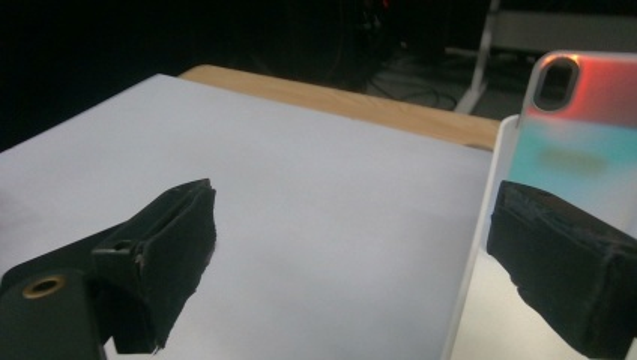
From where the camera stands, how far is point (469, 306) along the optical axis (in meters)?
0.22

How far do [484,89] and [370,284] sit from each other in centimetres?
168.1

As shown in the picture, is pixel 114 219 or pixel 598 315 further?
pixel 114 219

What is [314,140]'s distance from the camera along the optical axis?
39.2 centimetres

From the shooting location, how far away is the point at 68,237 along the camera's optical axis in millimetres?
310

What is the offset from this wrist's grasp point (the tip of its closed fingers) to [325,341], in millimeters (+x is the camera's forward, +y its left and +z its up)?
(105, 4, -102)

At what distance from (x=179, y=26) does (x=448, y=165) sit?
131.6 centimetres

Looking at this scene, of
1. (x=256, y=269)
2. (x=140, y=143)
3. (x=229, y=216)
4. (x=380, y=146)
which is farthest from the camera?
(x=140, y=143)

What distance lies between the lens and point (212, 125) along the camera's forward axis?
17.35 inches

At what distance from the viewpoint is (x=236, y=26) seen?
4.710ft

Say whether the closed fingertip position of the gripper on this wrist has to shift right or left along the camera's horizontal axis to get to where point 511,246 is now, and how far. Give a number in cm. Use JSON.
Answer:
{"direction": "right", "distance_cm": 4.2}

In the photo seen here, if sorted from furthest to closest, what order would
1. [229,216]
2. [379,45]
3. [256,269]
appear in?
1. [379,45]
2. [229,216]
3. [256,269]

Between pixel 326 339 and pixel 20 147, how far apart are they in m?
0.49

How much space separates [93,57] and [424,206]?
1.16 metres

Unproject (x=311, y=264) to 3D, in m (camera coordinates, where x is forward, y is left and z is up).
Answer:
(0.263, 0.005, -0.069)

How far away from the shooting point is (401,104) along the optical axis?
0.47 meters

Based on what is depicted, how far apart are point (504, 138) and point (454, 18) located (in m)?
1.57

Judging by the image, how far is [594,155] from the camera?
0.21 metres

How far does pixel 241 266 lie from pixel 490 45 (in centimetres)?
157.5

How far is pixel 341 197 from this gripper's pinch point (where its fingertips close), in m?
0.20

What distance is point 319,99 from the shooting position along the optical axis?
50.4 cm

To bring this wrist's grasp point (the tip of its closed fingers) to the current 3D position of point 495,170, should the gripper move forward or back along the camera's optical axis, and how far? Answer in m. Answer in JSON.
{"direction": "forward", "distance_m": 0.076}

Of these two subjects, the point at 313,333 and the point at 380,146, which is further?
the point at 380,146

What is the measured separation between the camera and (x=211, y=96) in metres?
0.51

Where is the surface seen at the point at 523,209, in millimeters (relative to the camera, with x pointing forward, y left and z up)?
(81, -51, -7)

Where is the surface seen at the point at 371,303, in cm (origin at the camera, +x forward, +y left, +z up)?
(23.3, -3.9, -8.9)

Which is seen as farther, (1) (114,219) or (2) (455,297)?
(1) (114,219)
